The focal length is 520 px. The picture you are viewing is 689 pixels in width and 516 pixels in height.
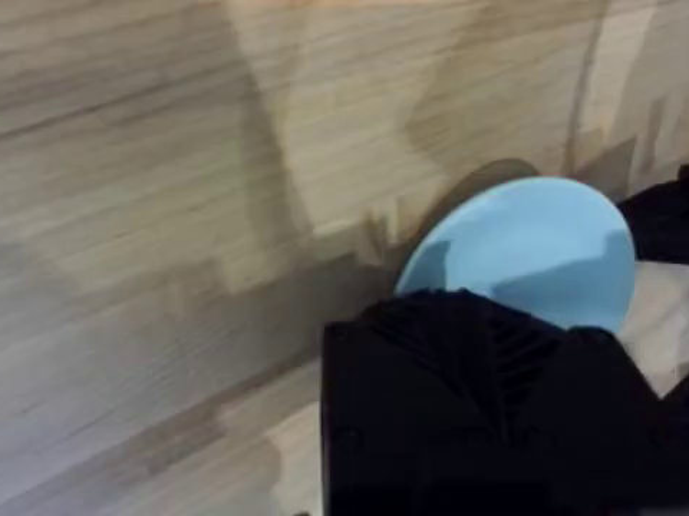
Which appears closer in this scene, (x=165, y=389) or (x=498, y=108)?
(x=165, y=389)

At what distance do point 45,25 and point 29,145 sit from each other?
0.025 metres

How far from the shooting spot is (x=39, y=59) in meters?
0.104

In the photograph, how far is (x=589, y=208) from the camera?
0.207 m

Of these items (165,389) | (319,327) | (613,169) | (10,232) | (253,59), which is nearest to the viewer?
(10,232)

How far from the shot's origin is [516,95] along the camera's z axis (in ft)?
0.684

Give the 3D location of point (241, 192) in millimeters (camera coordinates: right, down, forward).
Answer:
(-29, -18, 147)

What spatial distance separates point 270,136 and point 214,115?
0.018 metres

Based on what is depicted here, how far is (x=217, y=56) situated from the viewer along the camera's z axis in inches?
5.02

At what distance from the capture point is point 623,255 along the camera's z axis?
0.216 m

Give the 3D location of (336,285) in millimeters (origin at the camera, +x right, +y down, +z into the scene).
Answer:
(-3, 10, 185)

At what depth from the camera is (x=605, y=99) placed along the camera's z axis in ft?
0.824

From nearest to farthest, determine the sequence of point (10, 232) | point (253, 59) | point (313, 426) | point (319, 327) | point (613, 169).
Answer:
point (10, 232) → point (253, 59) → point (319, 327) → point (313, 426) → point (613, 169)

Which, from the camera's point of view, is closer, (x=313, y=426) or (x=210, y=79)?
(x=210, y=79)

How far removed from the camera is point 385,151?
0.176m

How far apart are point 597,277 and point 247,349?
0.143 metres

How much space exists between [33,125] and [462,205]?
0.474ft

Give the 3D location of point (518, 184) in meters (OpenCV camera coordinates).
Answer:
(0.066, -0.028, 0.205)

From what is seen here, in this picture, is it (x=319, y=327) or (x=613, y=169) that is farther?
(x=613, y=169)

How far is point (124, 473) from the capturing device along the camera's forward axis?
15.8 centimetres

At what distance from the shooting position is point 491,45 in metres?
0.188

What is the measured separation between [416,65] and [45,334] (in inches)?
5.30

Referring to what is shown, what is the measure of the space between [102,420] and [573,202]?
180 mm
